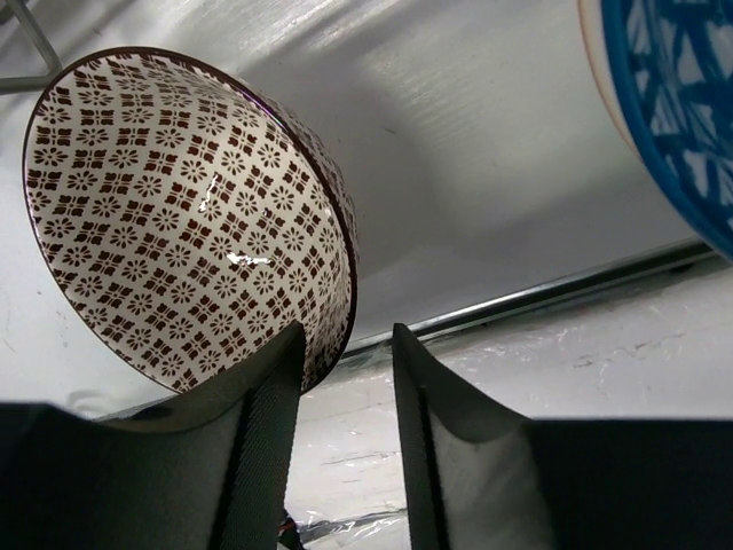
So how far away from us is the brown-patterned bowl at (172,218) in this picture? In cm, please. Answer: 18.2
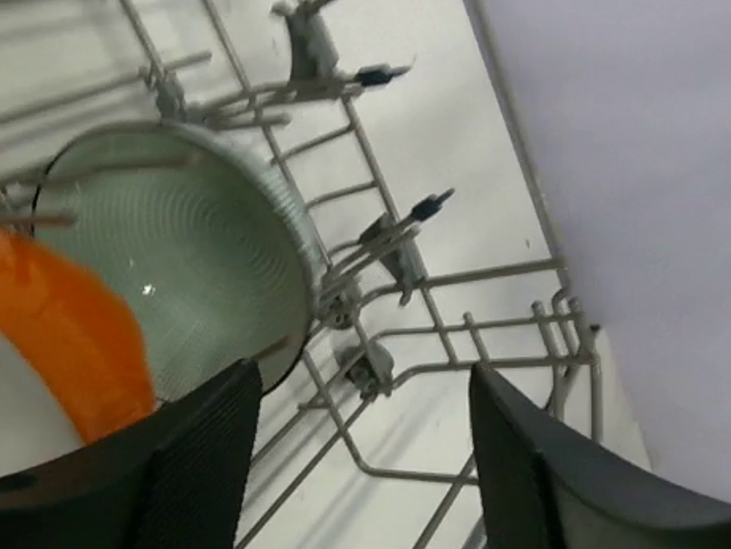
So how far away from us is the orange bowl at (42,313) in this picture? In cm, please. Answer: 14.6
